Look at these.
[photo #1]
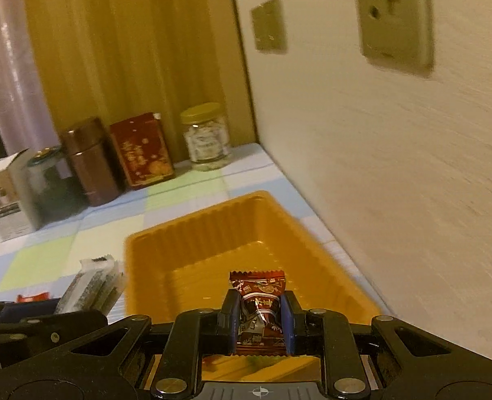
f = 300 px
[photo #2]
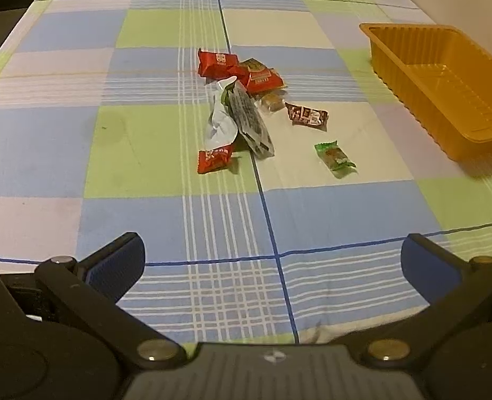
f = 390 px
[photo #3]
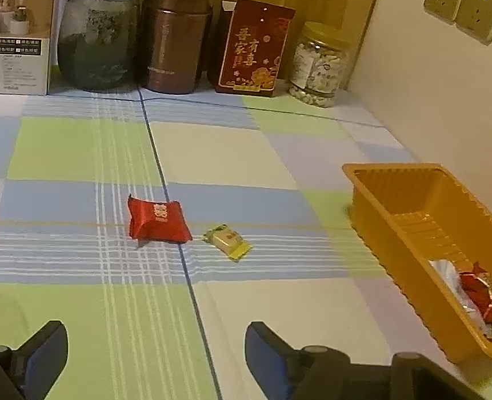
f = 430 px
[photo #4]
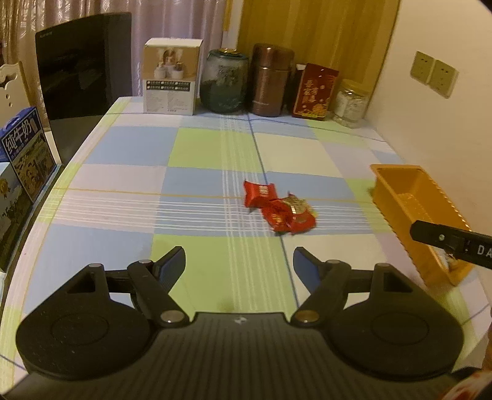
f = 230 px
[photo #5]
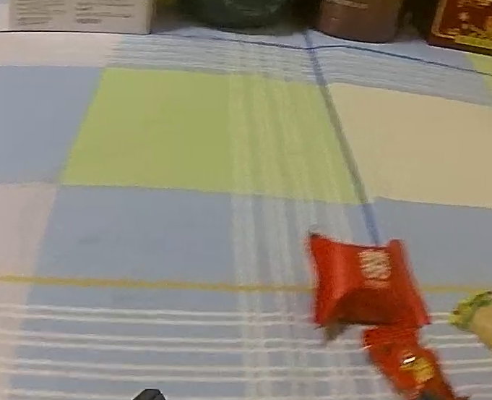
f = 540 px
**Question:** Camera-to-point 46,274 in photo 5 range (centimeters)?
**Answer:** 24.4 cm

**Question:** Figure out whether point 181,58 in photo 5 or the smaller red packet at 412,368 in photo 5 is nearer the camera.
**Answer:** the smaller red packet at 412,368 in photo 5

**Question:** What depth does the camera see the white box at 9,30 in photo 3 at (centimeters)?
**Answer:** 49.3 cm

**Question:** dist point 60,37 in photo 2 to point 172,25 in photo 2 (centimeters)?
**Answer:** 19.3 cm

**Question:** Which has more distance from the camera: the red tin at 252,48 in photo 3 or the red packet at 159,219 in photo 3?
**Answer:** the red tin

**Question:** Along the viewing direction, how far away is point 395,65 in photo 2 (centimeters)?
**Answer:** 46.0 cm

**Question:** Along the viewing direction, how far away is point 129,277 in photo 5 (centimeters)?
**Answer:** 24.9 cm

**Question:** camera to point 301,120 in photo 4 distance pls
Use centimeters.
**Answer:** 62.0 cm

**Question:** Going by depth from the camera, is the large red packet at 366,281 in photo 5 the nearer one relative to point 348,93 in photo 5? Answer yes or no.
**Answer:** yes

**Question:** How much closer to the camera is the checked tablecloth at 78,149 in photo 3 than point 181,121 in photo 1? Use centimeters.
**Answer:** 18.2 cm

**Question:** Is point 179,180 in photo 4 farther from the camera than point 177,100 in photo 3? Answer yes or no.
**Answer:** no

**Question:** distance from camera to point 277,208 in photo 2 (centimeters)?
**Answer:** 38.1 cm

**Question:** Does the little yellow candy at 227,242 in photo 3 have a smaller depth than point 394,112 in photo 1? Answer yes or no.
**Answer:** no

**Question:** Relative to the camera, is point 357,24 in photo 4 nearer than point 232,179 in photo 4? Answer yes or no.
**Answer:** no

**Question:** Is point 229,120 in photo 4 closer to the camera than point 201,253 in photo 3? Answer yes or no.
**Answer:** no

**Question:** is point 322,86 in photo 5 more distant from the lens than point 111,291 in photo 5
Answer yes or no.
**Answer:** yes

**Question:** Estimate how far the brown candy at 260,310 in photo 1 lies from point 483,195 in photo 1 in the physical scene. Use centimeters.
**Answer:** 15.1 cm

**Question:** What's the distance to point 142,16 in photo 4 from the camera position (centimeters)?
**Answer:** 99.3 cm

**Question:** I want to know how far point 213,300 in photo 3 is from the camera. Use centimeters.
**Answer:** 36.3 cm

